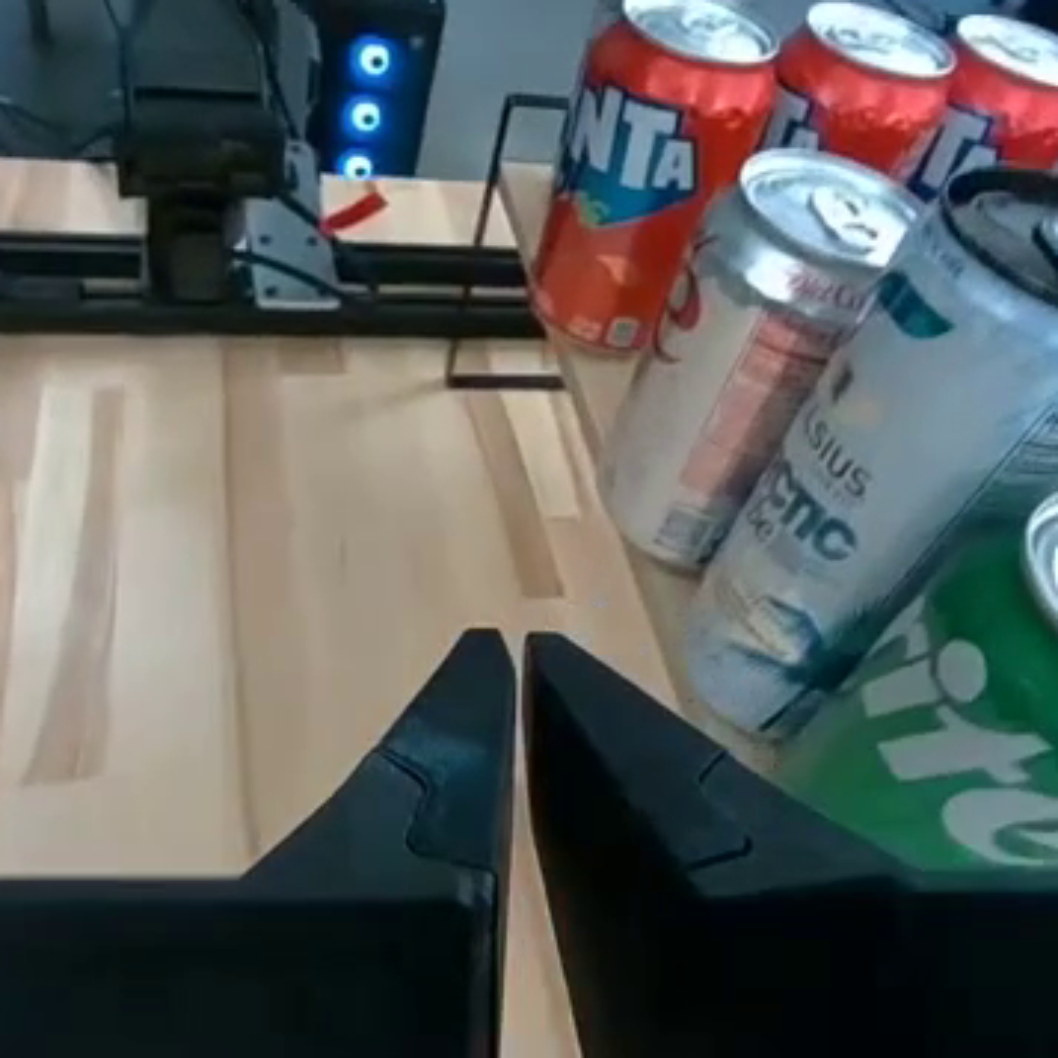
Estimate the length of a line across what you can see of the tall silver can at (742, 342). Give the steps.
Actual size ≈ 12.8 cm
Edge pixels: (633, 543), (842, 160)
Size in pixels = √((842 - 633)² + (543 - 160)²) = 436 px
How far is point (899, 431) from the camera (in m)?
0.20
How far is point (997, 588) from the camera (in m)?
0.18
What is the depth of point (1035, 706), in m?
0.17
